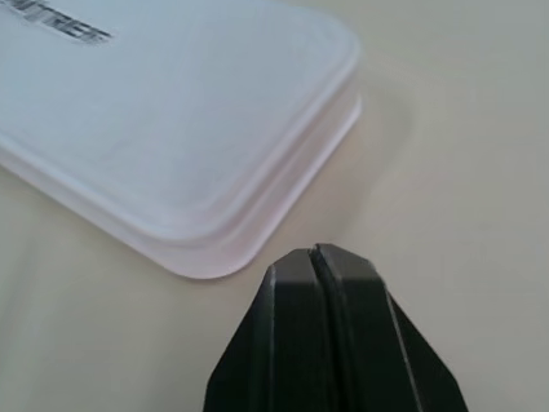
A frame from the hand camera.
Comparing point x=198, y=255 with point x=237, y=339, the nearer to the camera is point x=237, y=339.
